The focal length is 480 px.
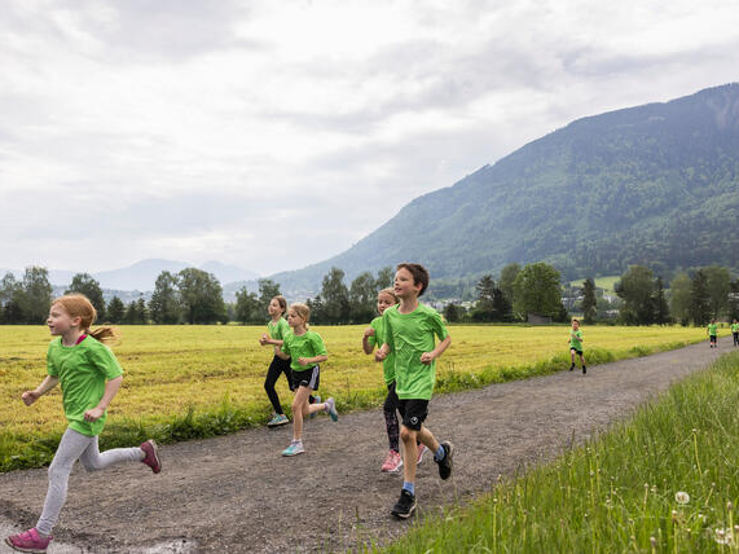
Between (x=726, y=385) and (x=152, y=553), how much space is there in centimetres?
838

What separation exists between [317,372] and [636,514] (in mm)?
5543

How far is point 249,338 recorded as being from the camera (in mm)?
45767

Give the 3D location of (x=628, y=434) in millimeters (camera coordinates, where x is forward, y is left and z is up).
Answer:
(5009, -2782, -1694)

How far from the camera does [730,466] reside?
353 cm

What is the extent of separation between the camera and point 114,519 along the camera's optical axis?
476 cm

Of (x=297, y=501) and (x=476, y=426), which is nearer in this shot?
(x=297, y=501)

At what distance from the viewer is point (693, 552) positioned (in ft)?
7.96

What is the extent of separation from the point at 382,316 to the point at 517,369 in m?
11.5

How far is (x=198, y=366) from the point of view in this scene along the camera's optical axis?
22335mm

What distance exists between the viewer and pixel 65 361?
15.2ft

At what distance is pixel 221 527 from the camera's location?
4419mm

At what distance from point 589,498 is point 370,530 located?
1827 millimetres

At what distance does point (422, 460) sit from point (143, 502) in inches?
133

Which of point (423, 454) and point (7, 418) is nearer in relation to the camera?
point (423, 454)

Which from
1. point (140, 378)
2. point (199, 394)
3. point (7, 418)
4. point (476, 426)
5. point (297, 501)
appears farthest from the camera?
point (140, 378)

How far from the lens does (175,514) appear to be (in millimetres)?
4821

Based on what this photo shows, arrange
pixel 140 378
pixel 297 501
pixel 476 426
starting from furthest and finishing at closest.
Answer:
pixel 140 378
pixel 476 426
pixel 297 501

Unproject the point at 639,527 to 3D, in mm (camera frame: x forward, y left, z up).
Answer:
(2871, -1669, -1547)

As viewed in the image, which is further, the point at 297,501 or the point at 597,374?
the point at 597,374

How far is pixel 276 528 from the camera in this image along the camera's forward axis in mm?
4303

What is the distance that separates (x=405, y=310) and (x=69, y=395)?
332 centimetres

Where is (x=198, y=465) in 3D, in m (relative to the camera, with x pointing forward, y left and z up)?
(6.68, 2.30, -2.56)
